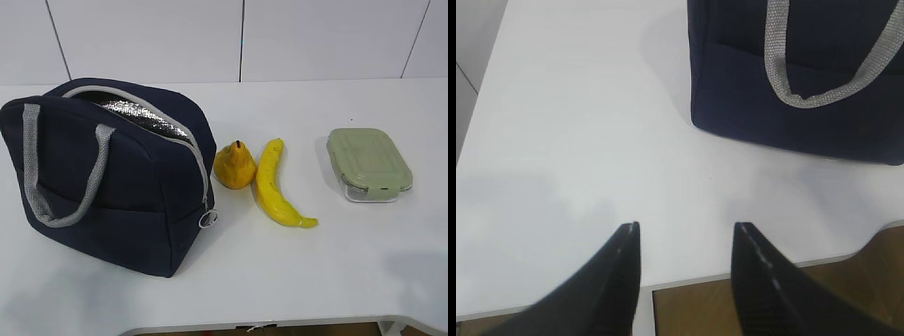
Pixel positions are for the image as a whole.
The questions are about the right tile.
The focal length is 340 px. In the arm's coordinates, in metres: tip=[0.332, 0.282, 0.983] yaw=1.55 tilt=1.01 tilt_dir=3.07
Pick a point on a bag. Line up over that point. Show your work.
Bag: at (806, 78)
Spot straight below the gripper: (672, 325)
Gap right in the picture ~ 0.080 m
Gap up in the picture ~ 0.133 m
Picture right, in the arm's axes = (cos(yaw), sin(yaw)) = (cos(1.55), sin(1.55)) = (0.021, 1.000)
Picture up, in the arm's axes = (-sin(yaw), cos(yaw)) = (-1.000, 0.021)
Move = gap right * picture right + gap up * picture up = 0.080 * (0.021, 1.000) + 0.133 * (-1.000, 0.021) = (-0.131, 0.083) m
New position = tip + move = (0.332, 0.282) + (-0.131, 0.083) = (0.201, 0.365) m
Length of the move = sqrt((-0.131)**2 + 0.083**2) = 0.155 m
Lined up before moving (within 0.02 m)? 0.155 >= 0.02, so no
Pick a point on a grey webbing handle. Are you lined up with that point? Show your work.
Grey webbing handle: at (818, 100)
Spot straight below the gripper: (672, 325)
Gap right in the picture ~ 0.090 m
Gap up in the picture ~ 0.121 m
Picture right, in the arm's axes = (cos(yaw), sin(yaw)) = (cos(1.55), sin(1.55)) = (0.021, 1.000)
Picture up, in the arm's axes = (-sin(yaw), cos(yaw)) = (-1.000, 0.021)
Move = gap right * picture right + gap up * picture up = 0.090 * (0.021, 1.000) + 0.121 * (-1.000, 0.021) = (-0.119, 0.093) m
New position = tip + move = (0.332, 0.282) + (-0.119, 0.093) = (0.213, 0.375) m
Length of the move = sqrt((-0.119)**2 + 0.093**2) = 0.151 m
Lined up (within 0.02 m)? 0.151 >= 0.02, so no
